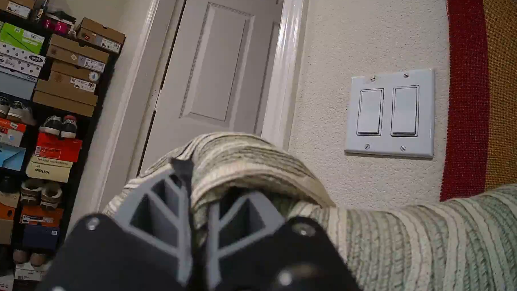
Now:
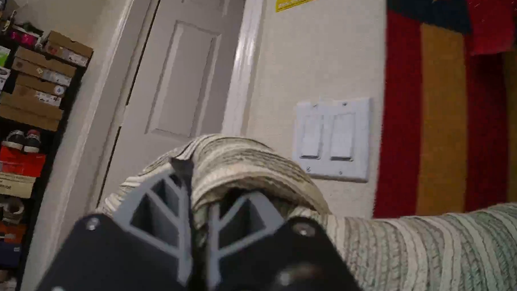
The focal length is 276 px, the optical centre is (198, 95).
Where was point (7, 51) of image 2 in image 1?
[41, 39]
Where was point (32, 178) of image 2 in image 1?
[69, 163]
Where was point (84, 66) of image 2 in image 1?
[117, 52]
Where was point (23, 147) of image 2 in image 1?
[60, 133]
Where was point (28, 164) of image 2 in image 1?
[65, 149]
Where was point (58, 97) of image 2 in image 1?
[93, 83]
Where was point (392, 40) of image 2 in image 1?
[453, 6]
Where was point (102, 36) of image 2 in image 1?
[134, 21]
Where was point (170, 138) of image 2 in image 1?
[204, 122]
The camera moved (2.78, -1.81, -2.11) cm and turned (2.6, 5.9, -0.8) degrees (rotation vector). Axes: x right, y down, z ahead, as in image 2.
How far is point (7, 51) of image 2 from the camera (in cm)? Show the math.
Same point in image 1: (41, 39)
Lens distortion: too large to triangulate
Depth ≈ 125.2 cm
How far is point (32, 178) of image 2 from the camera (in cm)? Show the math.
Same point in image 1: (69, 163)
Lens distortion: too large to triangulate
Depth ≈ 125.6 cm
